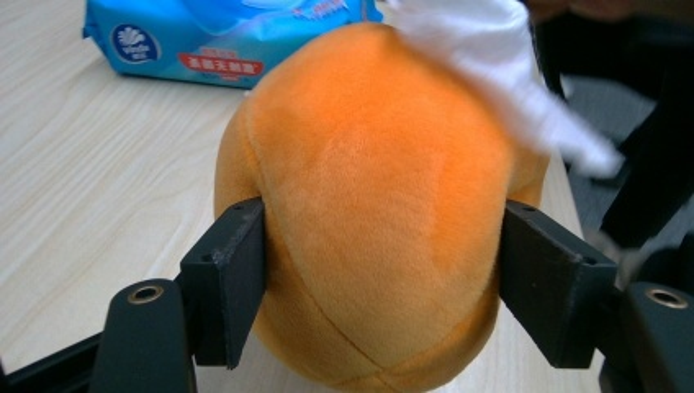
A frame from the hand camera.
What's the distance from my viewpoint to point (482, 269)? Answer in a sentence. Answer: It's 0.081 metres away.
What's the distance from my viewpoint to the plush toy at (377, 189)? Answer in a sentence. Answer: It's 0.076 metres away.
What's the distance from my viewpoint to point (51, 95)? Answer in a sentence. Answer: It's 0.259 metres away.
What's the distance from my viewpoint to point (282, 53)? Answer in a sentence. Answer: It's 0.247 metres away.
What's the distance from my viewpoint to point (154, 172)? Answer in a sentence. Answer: It's 0.220 metres away.
